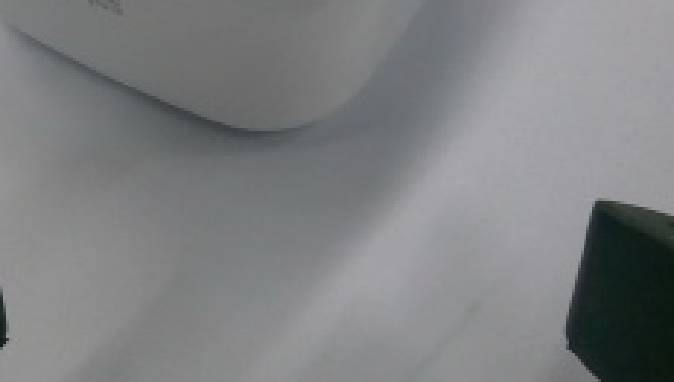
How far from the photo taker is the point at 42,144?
0.14m

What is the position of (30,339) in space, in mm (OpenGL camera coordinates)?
(-60, -29, -115)

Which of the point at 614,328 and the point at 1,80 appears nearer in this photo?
the point at 614,328

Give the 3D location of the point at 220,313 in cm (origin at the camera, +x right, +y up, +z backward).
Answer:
(-2.3, -2.4, -12.3)

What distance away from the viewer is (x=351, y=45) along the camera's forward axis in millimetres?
123

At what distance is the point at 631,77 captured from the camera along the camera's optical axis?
6.63 inches

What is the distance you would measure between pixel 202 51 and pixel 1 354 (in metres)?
0.07

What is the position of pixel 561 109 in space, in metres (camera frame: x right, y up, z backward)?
(0.052, 0.019, -0.161)

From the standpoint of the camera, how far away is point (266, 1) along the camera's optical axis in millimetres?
102

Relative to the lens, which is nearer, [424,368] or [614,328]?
[614,328]

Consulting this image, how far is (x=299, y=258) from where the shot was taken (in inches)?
5.19

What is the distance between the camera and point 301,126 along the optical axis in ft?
0.49

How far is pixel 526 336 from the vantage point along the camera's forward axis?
0.421 ft

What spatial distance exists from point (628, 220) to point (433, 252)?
5.1 cm

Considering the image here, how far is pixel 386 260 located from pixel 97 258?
6.0 cm

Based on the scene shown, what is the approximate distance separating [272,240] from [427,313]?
0.114 feet

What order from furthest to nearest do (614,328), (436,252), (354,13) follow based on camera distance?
(436,252)
(354,13)
(614,328)

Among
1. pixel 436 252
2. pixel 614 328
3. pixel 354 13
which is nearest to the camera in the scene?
pixel 614 328

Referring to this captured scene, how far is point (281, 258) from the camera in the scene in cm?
13.1

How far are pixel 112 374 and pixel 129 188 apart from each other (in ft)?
0.14

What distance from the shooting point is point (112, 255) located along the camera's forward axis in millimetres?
127

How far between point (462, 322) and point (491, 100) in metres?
0.06
